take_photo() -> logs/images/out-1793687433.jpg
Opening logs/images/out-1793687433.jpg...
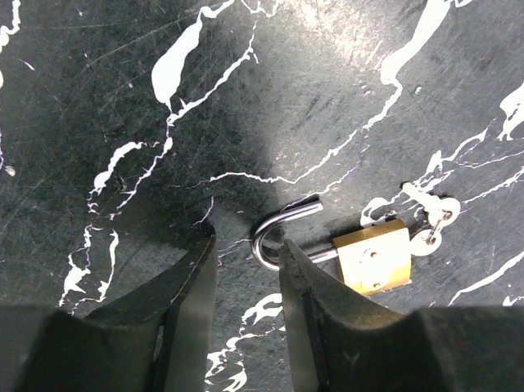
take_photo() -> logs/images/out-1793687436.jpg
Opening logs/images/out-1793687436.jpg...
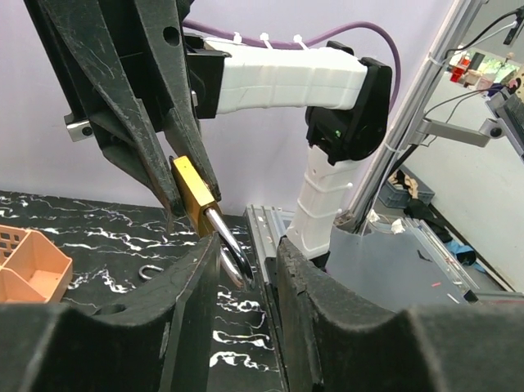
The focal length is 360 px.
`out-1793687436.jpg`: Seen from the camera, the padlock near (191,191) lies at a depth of 15.0 centimetres.
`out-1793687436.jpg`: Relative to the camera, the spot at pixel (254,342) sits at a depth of 59.0 centimetres.
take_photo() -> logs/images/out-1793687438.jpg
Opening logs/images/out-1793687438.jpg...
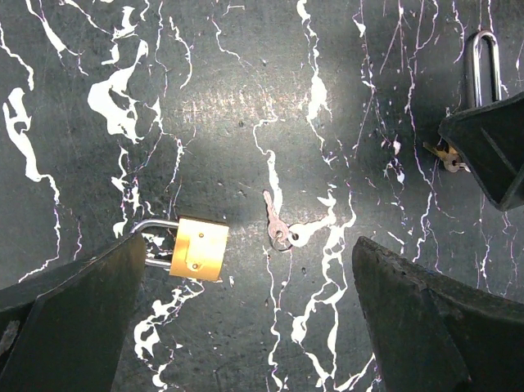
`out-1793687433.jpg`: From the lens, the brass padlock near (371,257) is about 15.8 centimetres away.
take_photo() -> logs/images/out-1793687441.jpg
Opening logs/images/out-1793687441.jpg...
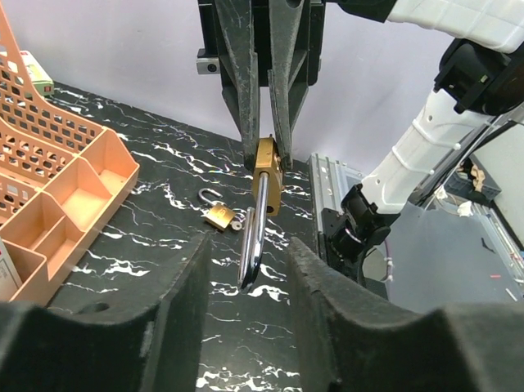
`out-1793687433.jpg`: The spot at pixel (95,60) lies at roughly 10.0 centimetres from the camera.
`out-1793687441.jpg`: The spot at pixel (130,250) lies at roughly 51.6 centimetres from the camera.
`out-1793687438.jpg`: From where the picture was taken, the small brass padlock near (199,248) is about 21.6 centimetres away.
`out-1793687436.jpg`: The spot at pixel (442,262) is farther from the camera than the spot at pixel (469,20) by 25.5 centimetres.
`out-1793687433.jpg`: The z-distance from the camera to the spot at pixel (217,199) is 13.6 centimetres.
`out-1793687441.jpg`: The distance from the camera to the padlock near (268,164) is 16.0 centimetres.
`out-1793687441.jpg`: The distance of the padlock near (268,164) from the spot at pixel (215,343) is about 37.6 centimetres.
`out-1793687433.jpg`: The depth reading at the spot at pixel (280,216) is 14.4 centimetres.
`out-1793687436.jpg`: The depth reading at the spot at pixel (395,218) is 106.2 centimetres.
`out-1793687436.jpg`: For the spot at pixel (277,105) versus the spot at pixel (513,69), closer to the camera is the spot at pixel (277,105).
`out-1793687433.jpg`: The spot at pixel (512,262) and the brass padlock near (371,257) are 9.4 centimetres apart.
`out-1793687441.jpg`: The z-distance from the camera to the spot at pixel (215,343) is 46.5 centimetres.
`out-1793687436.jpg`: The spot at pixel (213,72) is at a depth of 29.8 centimetres.
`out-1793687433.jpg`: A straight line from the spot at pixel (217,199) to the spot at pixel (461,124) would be 9.6 centimetres long.
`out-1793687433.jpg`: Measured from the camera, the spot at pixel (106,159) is 11.8 centimetres away.
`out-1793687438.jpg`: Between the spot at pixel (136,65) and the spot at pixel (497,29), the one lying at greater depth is the spot at pixel (497,29).
